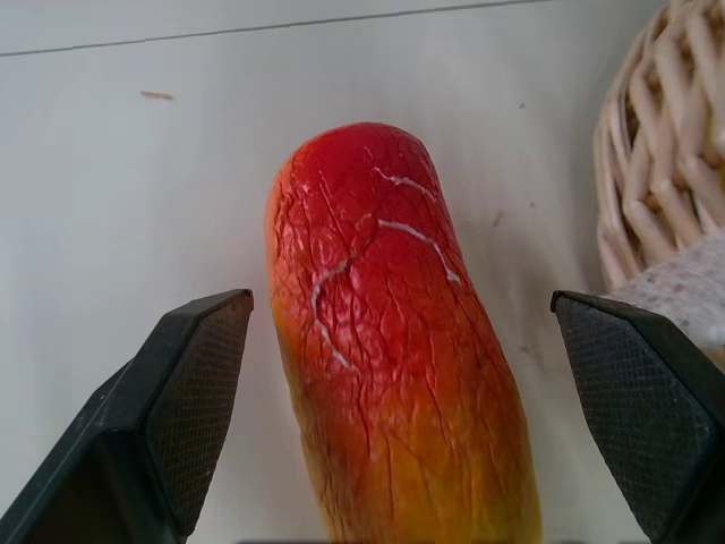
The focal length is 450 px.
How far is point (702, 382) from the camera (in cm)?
6.2
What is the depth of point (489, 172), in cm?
15.0
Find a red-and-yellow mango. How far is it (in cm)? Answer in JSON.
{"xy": [385, 341], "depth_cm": 8.3}
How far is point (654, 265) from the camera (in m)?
0.095
